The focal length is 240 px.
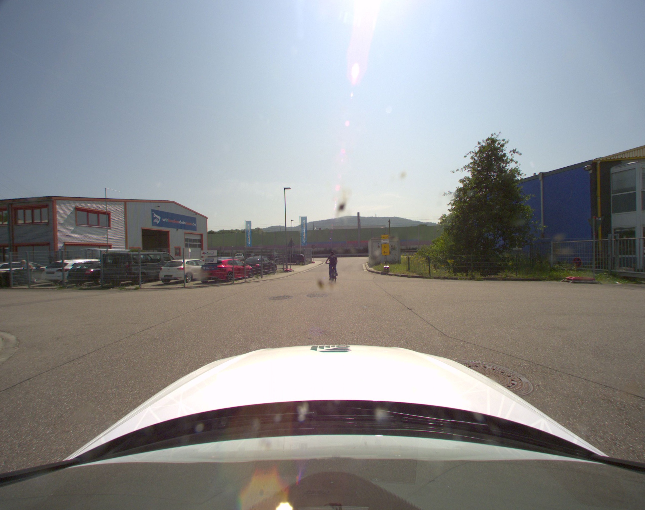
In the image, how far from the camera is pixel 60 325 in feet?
18.7

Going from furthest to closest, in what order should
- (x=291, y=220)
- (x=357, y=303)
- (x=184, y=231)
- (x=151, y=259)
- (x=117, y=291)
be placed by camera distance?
(x=291, y=220) > (x=184, y=231) > (x=151, y=259) > (x=117, y=291) > (x=357, y=303)

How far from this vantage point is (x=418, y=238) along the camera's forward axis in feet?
190

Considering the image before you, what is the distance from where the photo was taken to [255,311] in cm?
643

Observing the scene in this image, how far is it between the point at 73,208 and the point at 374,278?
27460 millimetres

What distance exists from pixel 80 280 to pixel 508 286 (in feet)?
72.1

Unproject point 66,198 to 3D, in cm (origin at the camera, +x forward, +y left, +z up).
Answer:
(2138, 2311, 483)

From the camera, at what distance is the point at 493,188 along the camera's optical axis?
16.7 meters

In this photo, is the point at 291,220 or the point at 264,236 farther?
the point at 264,236

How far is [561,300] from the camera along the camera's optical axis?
7.26 m

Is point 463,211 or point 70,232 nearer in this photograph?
point 463,211

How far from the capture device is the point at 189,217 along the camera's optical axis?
119 ft

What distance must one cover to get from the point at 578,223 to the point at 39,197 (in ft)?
135

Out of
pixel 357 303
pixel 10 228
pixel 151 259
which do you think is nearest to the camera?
pixel 357 303

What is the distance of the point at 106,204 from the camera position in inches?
975

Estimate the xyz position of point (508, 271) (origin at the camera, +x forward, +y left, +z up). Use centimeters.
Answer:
(1558, -1168, -116)

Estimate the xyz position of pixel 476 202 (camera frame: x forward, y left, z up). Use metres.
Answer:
(17.04, -10.54, 3.59)

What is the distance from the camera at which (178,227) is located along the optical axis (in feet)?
112

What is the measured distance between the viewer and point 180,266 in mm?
14523

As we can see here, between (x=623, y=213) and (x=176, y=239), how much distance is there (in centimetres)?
4287

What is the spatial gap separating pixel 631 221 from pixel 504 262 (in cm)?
620

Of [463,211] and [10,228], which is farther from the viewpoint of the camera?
[10,228]

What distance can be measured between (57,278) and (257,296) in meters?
15.5
